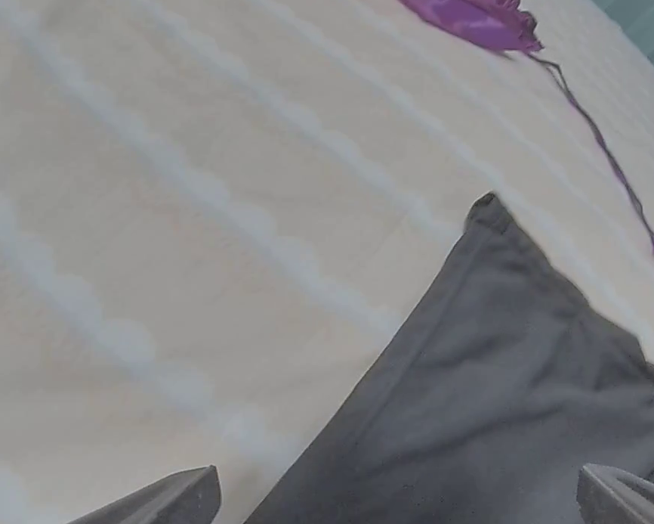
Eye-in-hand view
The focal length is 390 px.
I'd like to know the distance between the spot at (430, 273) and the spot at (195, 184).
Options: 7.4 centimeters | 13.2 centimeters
13.2 centimeters
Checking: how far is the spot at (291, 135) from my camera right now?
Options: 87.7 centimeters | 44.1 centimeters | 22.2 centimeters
22.2 centimeters
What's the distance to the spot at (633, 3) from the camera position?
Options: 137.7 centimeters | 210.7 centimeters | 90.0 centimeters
90.0 centimeters
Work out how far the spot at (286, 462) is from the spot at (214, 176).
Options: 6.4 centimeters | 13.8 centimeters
13.8 centimeters
